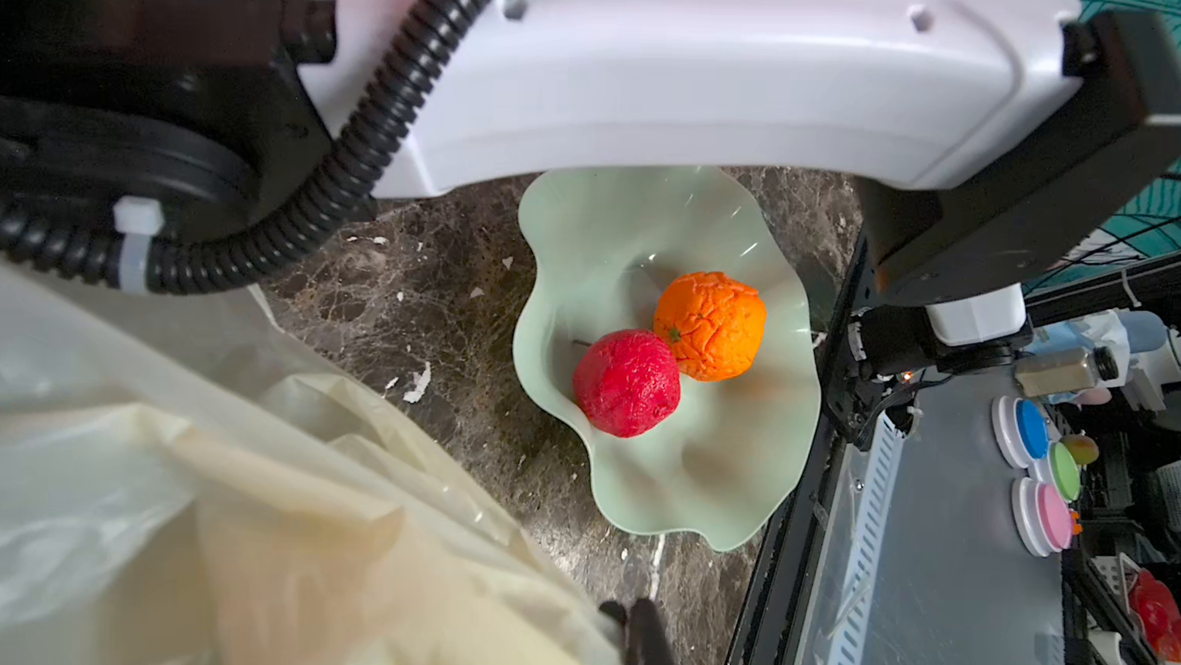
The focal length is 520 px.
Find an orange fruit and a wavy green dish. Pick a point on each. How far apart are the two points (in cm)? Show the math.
Orange fruit: pixel (711, 312), depth ≈ 30.8 cm
Wavy green dish: pixel (619, 227), depth ≈ 33.3 cm
Offset across the image ≈ 7.5 cm
Depth offset = 33.3 - 30.8 = 2.5 cm
Distance = √(offset across the image² + depth offset²) = √(7.5² + 2.5²) = 7.9 cm
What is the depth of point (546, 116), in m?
0.105
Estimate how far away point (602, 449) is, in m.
0.281
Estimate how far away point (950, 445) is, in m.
0.582
